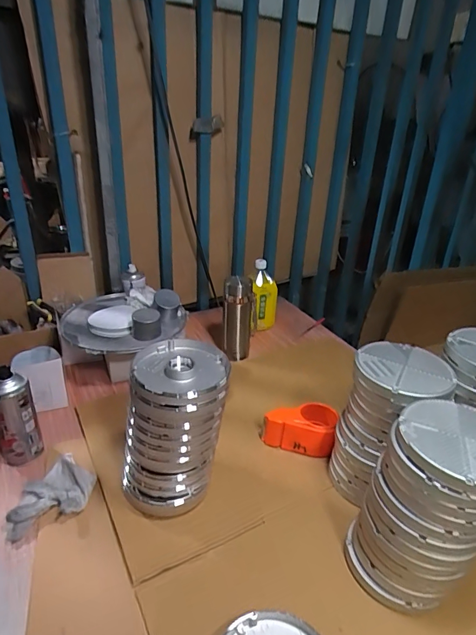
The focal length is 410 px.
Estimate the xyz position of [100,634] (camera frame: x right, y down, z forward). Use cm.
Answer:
(-16.5, 38.1, 49.0)

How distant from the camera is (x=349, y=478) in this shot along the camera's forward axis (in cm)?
63.1

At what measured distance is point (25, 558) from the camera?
1.821 ft

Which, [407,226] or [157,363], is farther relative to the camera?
[407,226]

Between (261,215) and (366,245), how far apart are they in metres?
0.495

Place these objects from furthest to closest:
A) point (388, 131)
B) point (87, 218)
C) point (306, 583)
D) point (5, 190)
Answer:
point (388, 131) > point (5, 190) > point (87, 218) > point (306, 583)

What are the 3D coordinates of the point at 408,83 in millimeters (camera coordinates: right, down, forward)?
(504, -694, 1208)

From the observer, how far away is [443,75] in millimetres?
1238

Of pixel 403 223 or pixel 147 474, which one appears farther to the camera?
pixel 403 223

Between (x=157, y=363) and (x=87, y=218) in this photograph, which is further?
(x=87, y=218)

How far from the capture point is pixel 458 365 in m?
0.592

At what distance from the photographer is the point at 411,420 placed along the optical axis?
18.96 inches

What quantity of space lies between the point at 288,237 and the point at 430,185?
1.814 ft

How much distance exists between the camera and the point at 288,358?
985 mm

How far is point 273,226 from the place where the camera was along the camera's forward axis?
4.048 ft

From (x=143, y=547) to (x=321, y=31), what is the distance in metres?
1.219

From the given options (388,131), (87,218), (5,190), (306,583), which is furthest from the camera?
(388,131)

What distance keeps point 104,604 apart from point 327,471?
0.383m

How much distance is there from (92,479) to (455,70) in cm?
146.2

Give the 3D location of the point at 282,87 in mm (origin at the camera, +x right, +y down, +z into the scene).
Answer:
(116, -598, 1062)

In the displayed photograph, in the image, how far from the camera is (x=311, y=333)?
1114 mm

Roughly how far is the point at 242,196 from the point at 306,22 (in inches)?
17.73

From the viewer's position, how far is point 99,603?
0.515 metres
